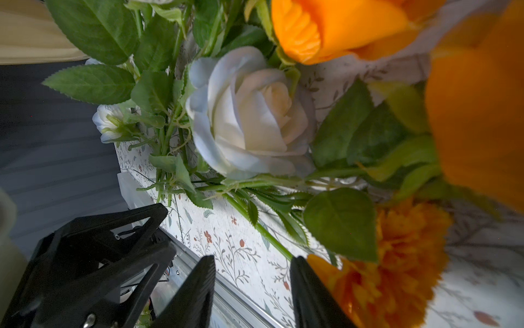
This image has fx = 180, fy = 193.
Query: Suppose the image is cut down the middle and the two halves trade places. Would the marigold at (408, 224) then sit in the left-hand half?
Result: Yes.
Query: The arm nudges the white rose at (253, 126) directly toward the marigold at (408, 224). In which image direction does the white rose at (253, 126) move, right or left?
Result: Right.
